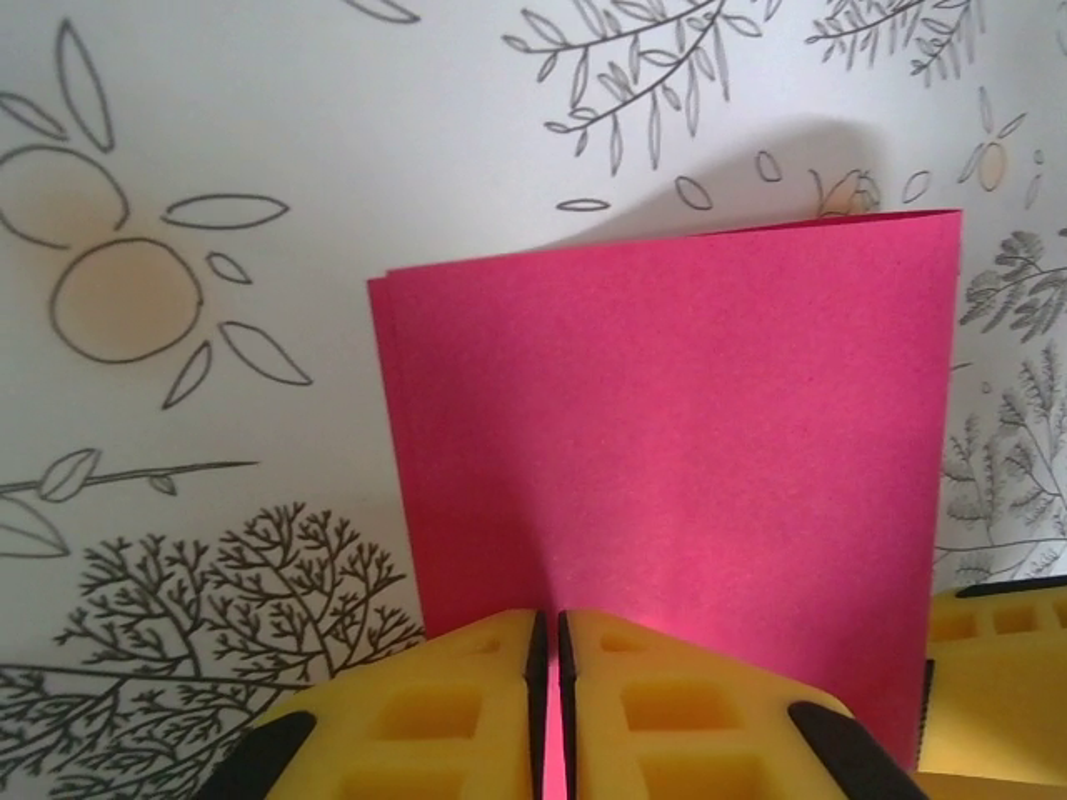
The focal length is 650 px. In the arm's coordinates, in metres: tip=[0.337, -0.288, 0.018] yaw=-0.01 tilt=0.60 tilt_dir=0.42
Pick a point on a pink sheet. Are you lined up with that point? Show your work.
Pink sheet: pixel (676, 434)
Going straight down, the gripper lands at: (543, 631)
Gap right in the image ≈ 0.020 m
Gap up in the image ≈ 0.028 m
Image right, in the arm's axes = (cos(yaw), sin(yaw)) = (cos(-0.01), sin(-0.01)) = (1.000, -0.010)
Image up, in the arm's axes = (-sin(yaw), cos(yaw)) = (0.010, 1.000)
Move = gap right · image right + gap up · image up = 0.020 · (1.000, -0.010) + 0.028 · (0.010, 1.000) = (0.020, 0.028) m
Target = tip + move = (0.337, -0.288) + (0.020, 0.028) = (0.357, -0.260) m
Length of the move = √(0.020² + 0.028²) = 0.034 m
Lined up (within 0.02 m)? 0.034 ≥ 0.02, so no
